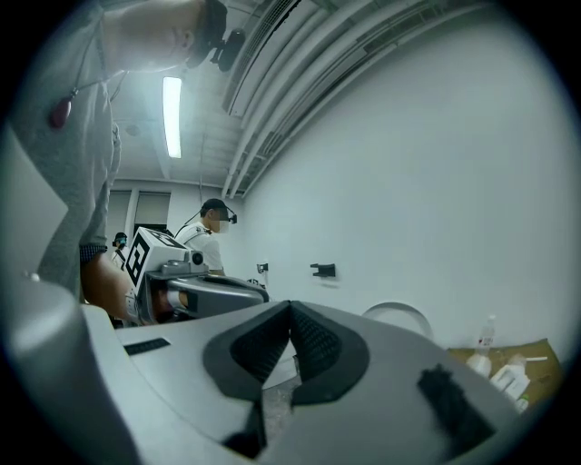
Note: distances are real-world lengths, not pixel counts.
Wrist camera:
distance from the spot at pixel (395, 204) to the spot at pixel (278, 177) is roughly 1.38 meters
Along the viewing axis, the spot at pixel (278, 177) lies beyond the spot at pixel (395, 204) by 1.03 meters.
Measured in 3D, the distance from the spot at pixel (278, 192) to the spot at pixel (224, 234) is 1.55 meters.
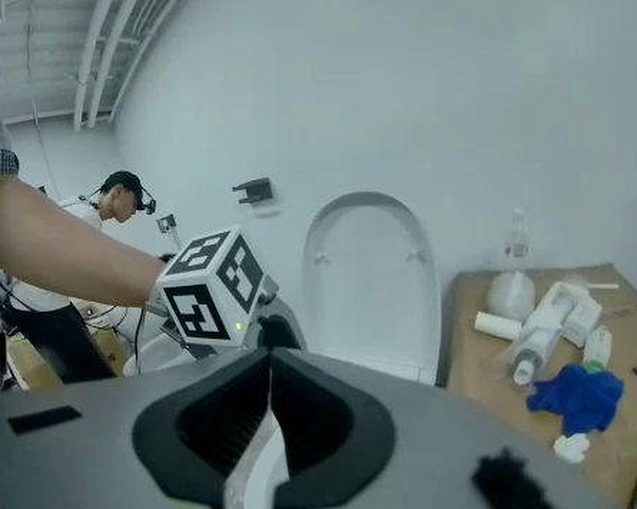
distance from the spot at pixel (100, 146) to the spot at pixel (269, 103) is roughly 2.44 meters
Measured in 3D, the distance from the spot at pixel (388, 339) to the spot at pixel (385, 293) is 0.14 meters.
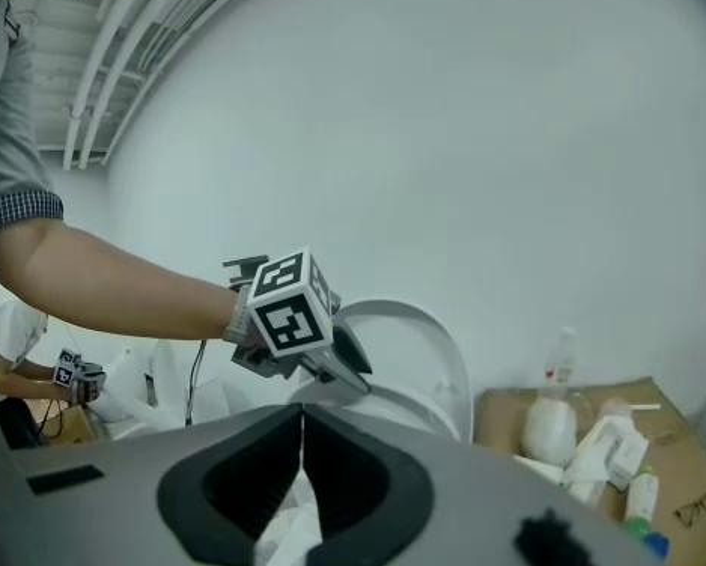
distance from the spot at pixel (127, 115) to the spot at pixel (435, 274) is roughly 2.36 meters
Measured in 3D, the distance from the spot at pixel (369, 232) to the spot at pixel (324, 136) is 0.34 meters.
